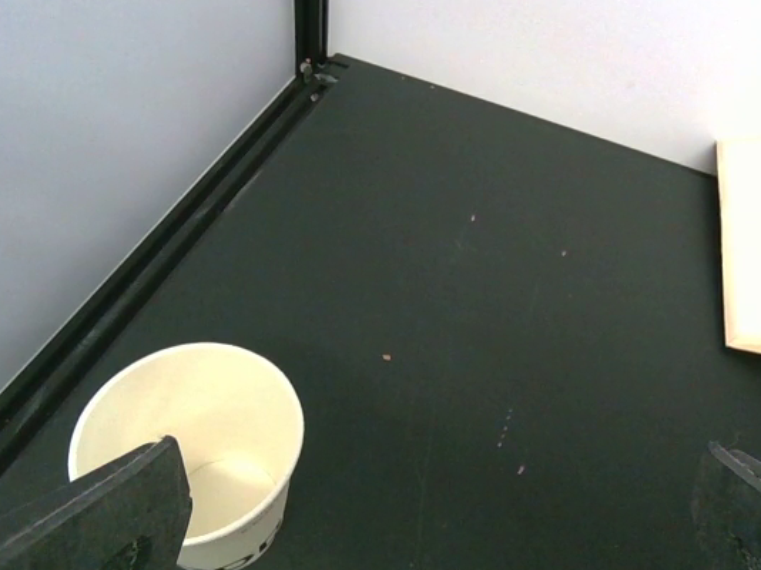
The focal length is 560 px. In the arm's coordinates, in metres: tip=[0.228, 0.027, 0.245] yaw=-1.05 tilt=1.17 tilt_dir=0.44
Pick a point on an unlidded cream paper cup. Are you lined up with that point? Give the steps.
Unlidded cream paper cup: at (230, 408)
Spot straight below the gripper: below the image
Gap right in the image ≈ -0.076 m
Gap up in the image ≈ 0.097 m
Image right, in the arm's axes = (cos(yaw), sin(yaw)) = (cos(-1.05), sin(-1.05)) = (0.498, -0.867)
Image up, in the arm's axes = (-sin(yaw), cos(yaw)) = (0.867, 0.498)
Move = gap right · image right + gap up · image up = -0.076 · (0.498, -0.867) + 0.097 · (0.867, 0.498) = (0.046, 0.114) m
Target = tip + move = (0.228, 0.027) + (0.046, 0.114) = (0.274, 0.141) m
Length of the move = √(0.046² + 0.114²) = 0.123 m
Lined up (within 0.02 m)? 0.123 ≥ 0.02, so no
